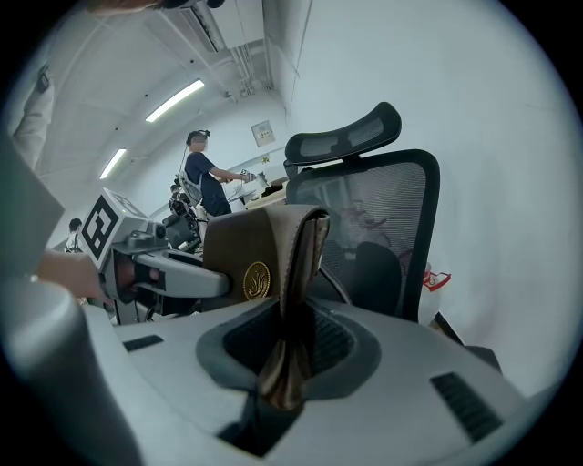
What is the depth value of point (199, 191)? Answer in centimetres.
126.5 cm
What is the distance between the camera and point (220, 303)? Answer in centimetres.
13.6 cm
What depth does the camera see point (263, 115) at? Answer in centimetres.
250.9 cm
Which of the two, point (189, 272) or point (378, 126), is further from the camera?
Point (378, 126)
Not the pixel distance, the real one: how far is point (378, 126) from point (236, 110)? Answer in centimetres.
355.0 cm
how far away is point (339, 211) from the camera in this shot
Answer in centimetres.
42.7 cm
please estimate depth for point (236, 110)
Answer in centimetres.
239.4 cm
